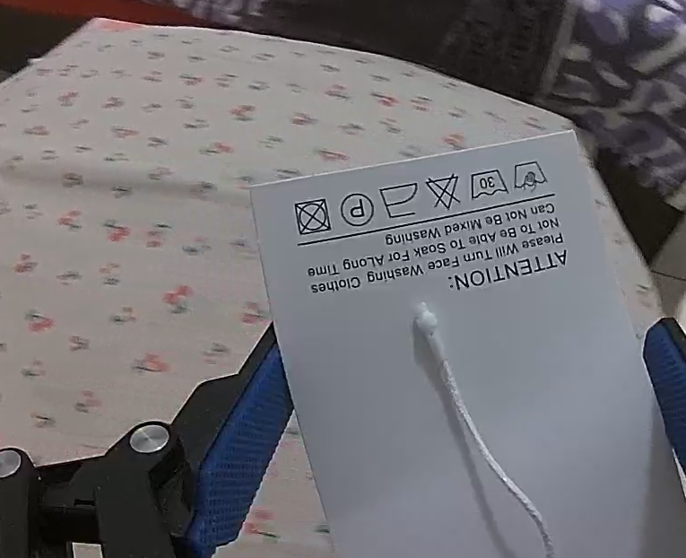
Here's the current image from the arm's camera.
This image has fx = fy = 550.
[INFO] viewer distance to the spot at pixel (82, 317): 30 centimeters.
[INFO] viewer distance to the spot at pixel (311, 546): 24 centimeters.
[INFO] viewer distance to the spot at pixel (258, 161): 36 centimeters.
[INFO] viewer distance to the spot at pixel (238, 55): 43 centimeters.
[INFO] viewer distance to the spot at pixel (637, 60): 39 centimeters.
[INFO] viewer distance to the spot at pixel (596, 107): 44 centimeters.
